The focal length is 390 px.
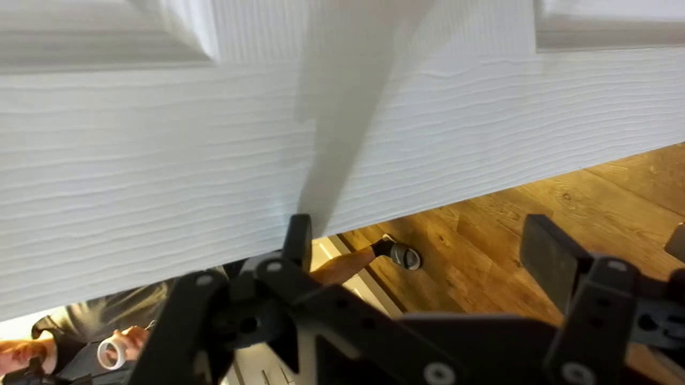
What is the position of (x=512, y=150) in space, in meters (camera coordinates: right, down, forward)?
(0.086, -0.022, 0.202)

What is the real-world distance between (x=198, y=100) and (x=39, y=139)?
0.047 metres

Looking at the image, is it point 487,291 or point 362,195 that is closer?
point 362,195

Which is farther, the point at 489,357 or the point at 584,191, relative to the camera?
the point at 584,191

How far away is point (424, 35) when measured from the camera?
166mm

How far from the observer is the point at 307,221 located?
0.482ft

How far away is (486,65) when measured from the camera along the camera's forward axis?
18.4cm

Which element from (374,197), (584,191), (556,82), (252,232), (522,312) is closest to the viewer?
(252,232)

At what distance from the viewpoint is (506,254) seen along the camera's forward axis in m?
1.388

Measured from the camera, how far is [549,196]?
3.922ft

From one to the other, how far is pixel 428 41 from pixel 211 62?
9.0 cm

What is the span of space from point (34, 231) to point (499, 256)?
4.822 ft

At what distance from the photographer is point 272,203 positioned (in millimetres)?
152

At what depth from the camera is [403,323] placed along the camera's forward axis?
9.6 cm

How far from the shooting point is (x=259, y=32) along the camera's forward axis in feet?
0.449

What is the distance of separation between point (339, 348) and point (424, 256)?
1799 millimetres

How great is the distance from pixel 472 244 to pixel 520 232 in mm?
239

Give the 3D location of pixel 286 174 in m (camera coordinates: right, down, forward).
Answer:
(-0.023, -0.007, 0.151)

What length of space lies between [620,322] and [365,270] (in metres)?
2.279

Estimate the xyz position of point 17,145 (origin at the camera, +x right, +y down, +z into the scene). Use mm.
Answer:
(-95, -14, 114)

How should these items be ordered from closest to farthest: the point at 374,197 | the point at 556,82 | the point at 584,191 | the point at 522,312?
the point at 374,197
the point at 556,82
the point at 584,191
the point at 522,312

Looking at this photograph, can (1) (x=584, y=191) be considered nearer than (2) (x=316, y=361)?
No

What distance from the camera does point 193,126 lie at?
0.133 m
